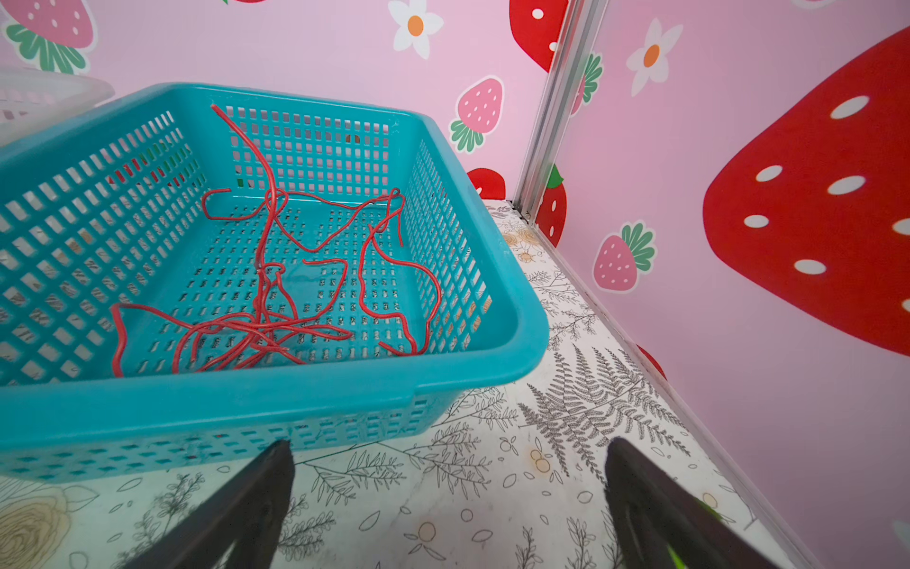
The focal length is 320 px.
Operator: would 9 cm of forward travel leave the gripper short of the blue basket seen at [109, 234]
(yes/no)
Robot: yes
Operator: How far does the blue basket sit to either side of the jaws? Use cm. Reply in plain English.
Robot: Probably 22 cm left.
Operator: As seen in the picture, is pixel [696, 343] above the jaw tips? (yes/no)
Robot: Yes.
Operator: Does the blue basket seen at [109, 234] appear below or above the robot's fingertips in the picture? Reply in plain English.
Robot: The blue basket seen at [109, 234] appears above the robot's fingertips in the picture.
